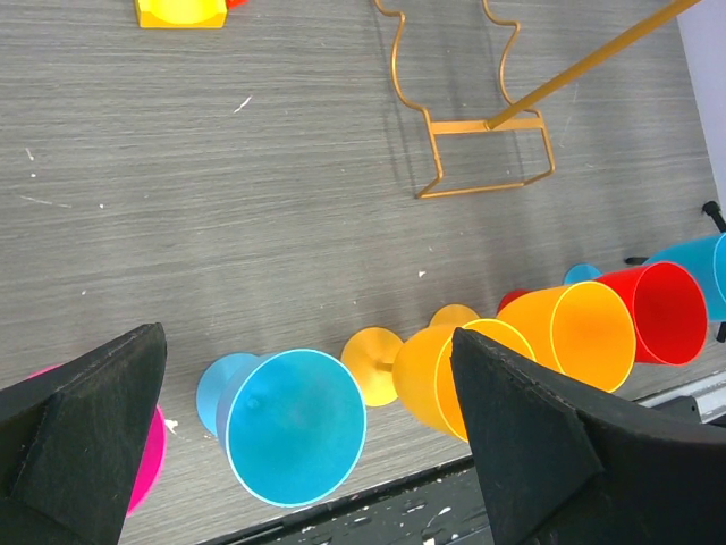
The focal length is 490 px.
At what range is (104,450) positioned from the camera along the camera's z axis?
3.99 inches

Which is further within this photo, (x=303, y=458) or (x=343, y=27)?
(x=343, y=27)

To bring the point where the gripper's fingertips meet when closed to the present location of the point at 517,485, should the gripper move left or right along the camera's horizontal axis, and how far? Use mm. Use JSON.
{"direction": "right", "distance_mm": 50}

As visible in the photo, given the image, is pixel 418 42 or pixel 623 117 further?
pixel 623 117

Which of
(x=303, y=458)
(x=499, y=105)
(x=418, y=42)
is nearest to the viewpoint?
(x=303, y=458)

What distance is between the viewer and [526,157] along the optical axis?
59.7 centimetres

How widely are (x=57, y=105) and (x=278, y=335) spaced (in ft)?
0.88

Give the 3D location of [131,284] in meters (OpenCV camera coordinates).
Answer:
(-0.192, 0.010, 0.388)

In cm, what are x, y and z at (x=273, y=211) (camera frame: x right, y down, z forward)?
(-8.4, -5.6, 45.1)

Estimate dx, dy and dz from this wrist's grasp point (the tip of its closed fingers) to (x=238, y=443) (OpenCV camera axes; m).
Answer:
(-0.061, 0.090, 0.157)

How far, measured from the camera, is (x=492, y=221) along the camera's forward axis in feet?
1.84

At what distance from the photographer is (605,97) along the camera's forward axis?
0.67 metres

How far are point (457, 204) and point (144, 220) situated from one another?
1.058 feet

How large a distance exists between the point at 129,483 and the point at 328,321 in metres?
0.34

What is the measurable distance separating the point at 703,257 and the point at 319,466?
0.39 meters

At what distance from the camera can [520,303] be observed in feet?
1.31

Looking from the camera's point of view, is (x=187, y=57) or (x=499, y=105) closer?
(x=187, y=57)

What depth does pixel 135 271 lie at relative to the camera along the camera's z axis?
0.39 m

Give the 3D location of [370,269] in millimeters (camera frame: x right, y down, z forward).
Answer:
(6, -3, 487)

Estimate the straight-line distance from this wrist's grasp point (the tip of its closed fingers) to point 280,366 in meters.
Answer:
0.18

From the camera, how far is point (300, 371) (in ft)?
1.04

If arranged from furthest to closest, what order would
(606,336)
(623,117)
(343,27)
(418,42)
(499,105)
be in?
(623,117)
(499,105)
(418,42)
(343,27)
(606,336)

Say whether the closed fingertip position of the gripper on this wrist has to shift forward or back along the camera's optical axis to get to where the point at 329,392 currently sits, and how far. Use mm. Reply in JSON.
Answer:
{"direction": "forward", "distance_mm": 160}

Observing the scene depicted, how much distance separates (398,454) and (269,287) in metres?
0.20

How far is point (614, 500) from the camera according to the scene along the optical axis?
2.86 inches

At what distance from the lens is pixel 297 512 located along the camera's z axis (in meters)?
0.43

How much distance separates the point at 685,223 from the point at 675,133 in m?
0.13
